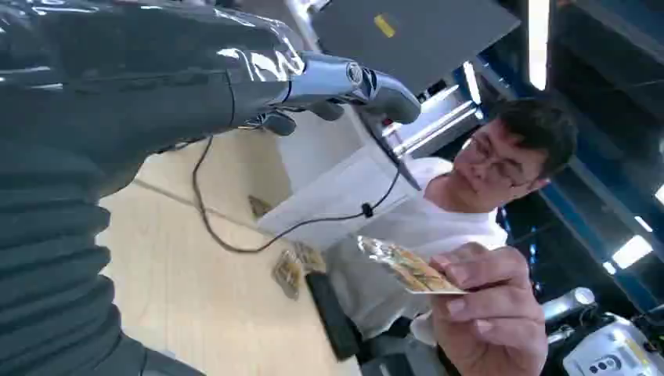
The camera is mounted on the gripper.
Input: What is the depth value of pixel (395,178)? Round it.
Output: 57cm
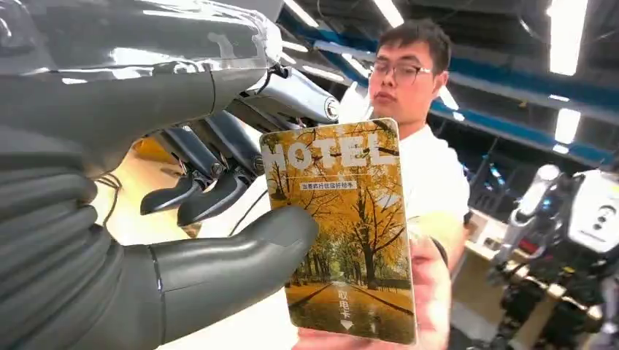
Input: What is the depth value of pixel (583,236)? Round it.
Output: 134cm
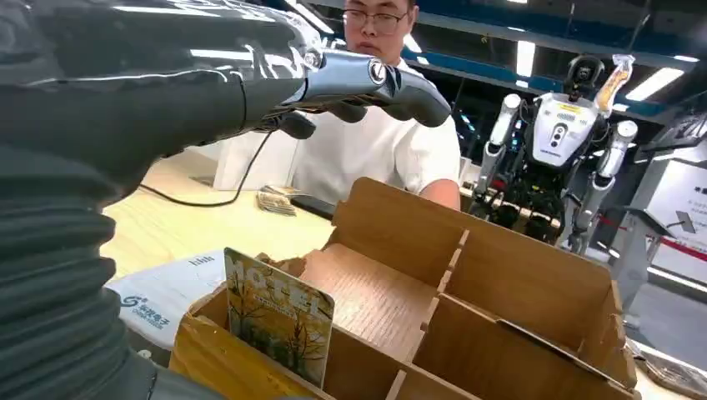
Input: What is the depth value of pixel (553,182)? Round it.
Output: 184cm
